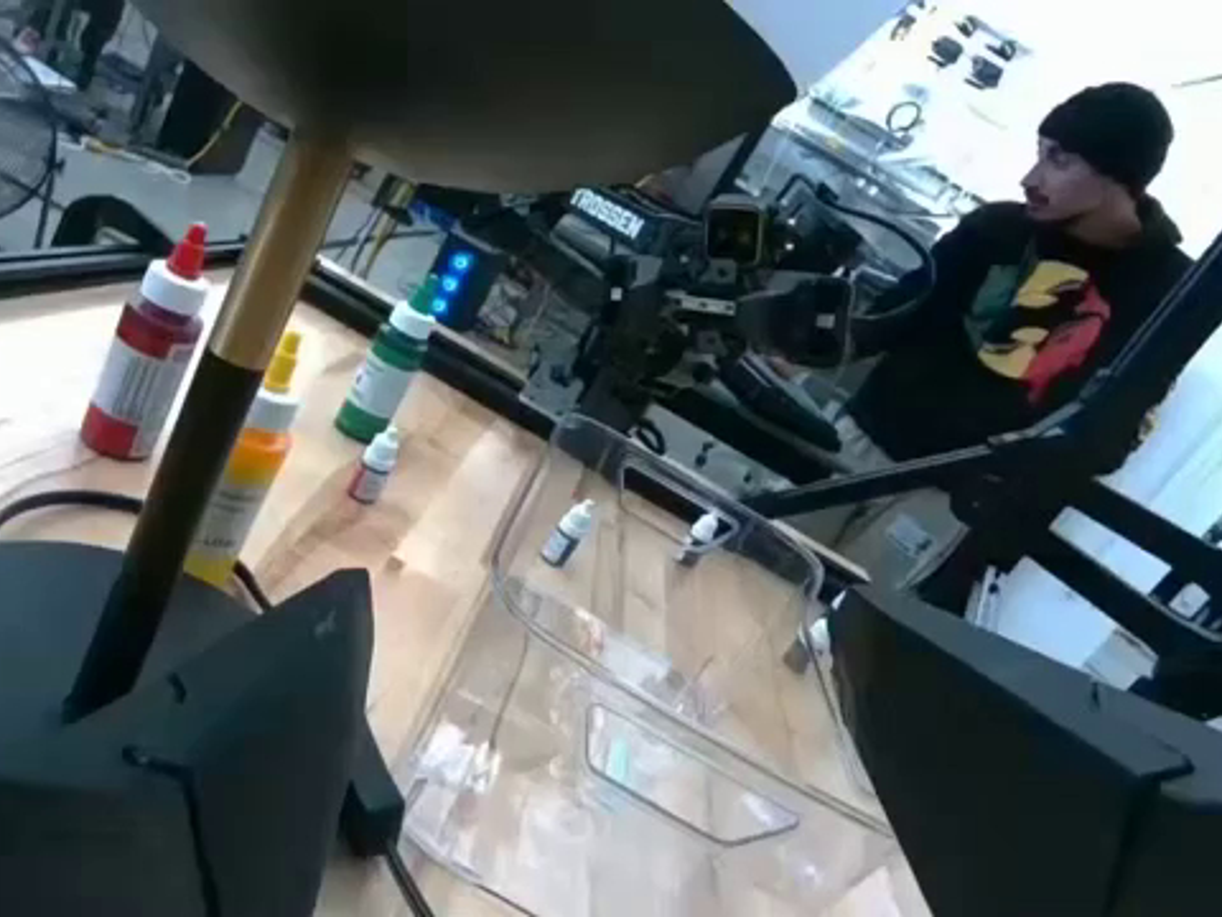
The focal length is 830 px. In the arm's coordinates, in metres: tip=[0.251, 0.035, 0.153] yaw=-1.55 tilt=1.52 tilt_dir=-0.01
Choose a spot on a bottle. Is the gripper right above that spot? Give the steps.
Bottle: pixel (159, 327)
Going straight down, the gripper lands: below the image
Offset right in the image: about -0.153 m
Offset up in the image: about 0.292 m
Image right, in the arm's axes = (cos(yaw), sin(yaw)) = (cos(-1.55), sin(-1.55)) = (0.021, -1.000)
Image up, in the arm's axes = (-sin(yaw), cos(yaw)) = (1.000, 0.021)
Move = offset right * image right + offset up * image up = -0.153 * (0.021, -1.000) + 0.292 * (1.000, 0.021) = (0.289, 0.159) m
Goal = tip + move = (0.251, 0.035) + (0.289, 0.159) = (0.540, 0.194) m
Length of the move = sqrt(0.289^2 + 0.159^2) = 0.330 m
Lined up (within 0.02 m)? 0.330 >= 0.02, so no
